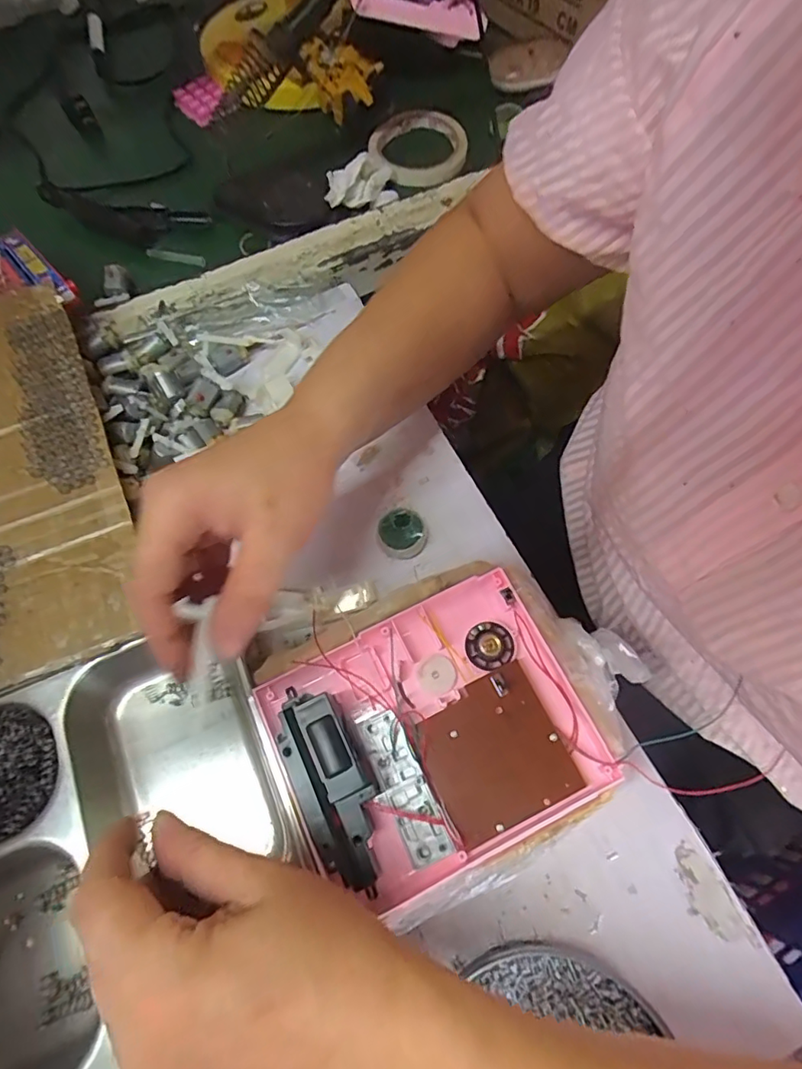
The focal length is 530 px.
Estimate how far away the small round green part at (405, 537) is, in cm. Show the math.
Edges: (402, 507), (402, 560)
Actual size ≈ 3.7 cm
Size in the image = 560 - 507 = 53 px
Distance from the camera = focal length × actual size / size in the image = 530 × 3.7 / 53 = 37.0 cm
